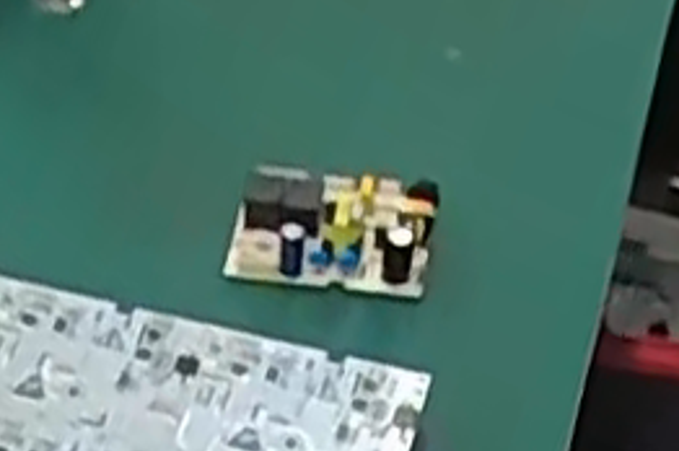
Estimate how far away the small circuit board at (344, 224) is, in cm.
63.2
